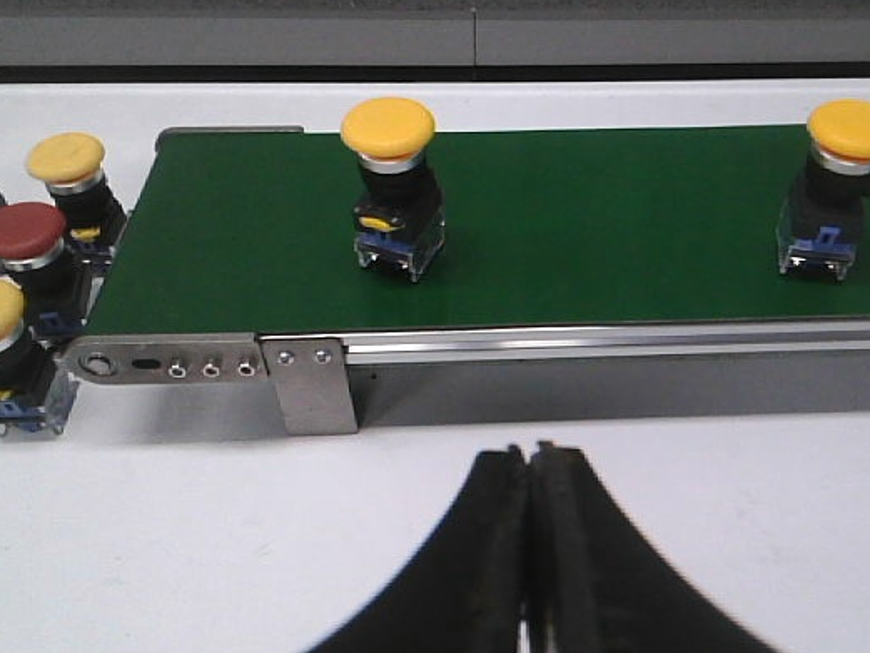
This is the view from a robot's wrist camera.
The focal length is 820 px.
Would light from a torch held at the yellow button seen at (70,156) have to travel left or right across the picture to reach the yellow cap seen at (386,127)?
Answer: Right.
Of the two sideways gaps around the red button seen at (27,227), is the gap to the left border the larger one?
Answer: No.
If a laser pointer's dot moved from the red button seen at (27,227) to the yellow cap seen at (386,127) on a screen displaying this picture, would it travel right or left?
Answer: Right.
